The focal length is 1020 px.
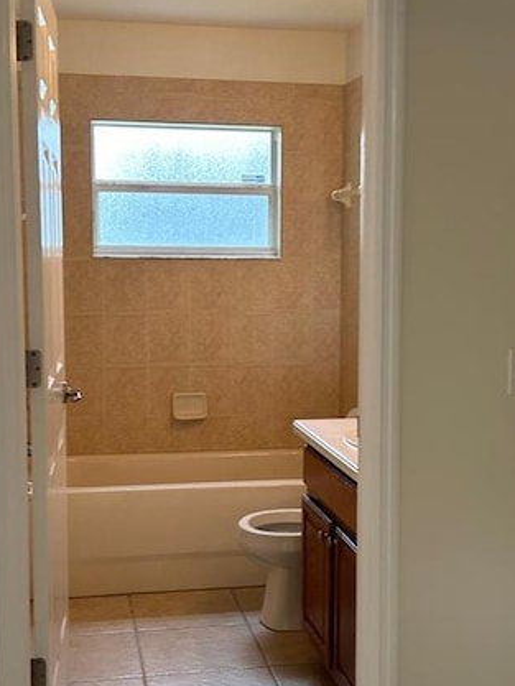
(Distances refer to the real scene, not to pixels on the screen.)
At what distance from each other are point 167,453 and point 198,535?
74cm

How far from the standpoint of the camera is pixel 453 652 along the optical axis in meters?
2.53

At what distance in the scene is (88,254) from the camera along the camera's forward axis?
4861 mm

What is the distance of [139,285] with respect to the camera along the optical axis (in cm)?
491

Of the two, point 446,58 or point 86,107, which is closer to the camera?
point 446,58

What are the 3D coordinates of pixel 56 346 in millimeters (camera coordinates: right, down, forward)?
(-556, 10, 2852)

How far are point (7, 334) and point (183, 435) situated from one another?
2.72m

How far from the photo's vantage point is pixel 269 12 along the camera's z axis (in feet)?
15.1

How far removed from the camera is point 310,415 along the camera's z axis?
200 inches

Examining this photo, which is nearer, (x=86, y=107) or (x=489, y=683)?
(x=489, y=683)

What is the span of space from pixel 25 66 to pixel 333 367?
2946mm

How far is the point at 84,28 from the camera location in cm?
481

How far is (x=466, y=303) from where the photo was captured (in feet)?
8.10

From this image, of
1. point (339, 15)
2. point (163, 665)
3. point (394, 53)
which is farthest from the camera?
point (339, 15)

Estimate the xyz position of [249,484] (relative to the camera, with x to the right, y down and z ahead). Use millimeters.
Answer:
(-34, 604, 4327)

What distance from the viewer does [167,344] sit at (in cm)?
495

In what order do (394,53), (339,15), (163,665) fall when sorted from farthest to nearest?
(339,15) → (163,665) → (394,53)

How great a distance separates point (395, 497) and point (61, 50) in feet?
10.5

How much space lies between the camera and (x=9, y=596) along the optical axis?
235 centimetres

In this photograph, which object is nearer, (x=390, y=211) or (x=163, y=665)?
(x=390, y=211)

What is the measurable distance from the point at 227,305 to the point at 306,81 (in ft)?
3.78

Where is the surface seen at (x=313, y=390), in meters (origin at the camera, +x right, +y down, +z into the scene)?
(0.28, 0.24, 5.08)

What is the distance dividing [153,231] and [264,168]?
24.6 inches
